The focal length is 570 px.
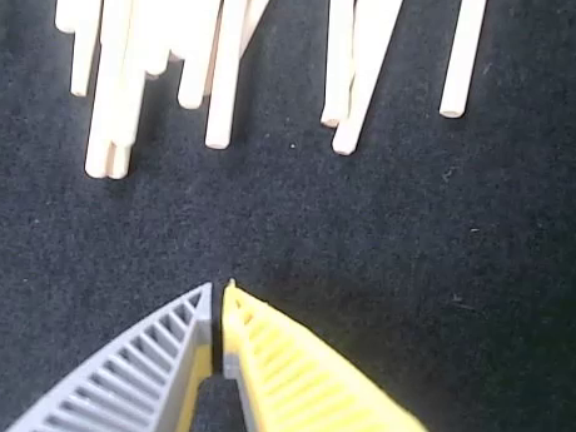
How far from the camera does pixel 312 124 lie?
15.1cm

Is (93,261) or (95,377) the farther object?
(93,261)

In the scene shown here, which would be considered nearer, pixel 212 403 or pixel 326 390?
pixel 326 390

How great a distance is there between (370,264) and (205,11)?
0.08 meters

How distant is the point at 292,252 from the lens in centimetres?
14.6

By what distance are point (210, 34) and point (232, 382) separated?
0.09 metres

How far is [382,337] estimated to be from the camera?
0.470 ft

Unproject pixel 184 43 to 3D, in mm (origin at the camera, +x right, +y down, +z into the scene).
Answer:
(-27, -44, 145)

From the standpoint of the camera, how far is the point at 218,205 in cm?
14.8

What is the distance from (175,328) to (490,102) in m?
0.10

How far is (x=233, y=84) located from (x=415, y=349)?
0.267 ft

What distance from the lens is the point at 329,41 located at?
0.15 m

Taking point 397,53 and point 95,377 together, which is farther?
point 397,53

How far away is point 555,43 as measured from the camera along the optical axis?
0.503 feet

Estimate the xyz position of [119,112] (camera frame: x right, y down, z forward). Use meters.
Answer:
(-0.043, -0.027, 0.143)

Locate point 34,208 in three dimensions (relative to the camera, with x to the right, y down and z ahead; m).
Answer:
(-0.067, -0.002, 0.147)

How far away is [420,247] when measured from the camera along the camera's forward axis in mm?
146

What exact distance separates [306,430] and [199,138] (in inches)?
3.38

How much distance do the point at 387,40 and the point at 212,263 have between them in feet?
0.24

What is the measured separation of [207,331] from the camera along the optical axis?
0.390 feet

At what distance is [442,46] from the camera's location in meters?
0.15
